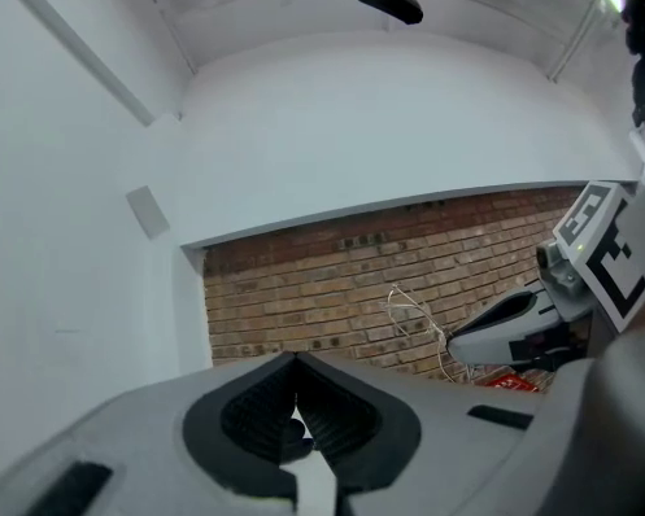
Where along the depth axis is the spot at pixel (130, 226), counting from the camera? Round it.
60 cm
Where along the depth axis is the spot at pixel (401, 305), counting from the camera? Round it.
82 cm
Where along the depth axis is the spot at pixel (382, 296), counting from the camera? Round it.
83 cm
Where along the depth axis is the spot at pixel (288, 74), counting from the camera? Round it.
96 cm
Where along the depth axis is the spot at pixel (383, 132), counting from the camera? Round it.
84 cm
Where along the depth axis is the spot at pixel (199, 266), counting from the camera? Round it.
86 cm
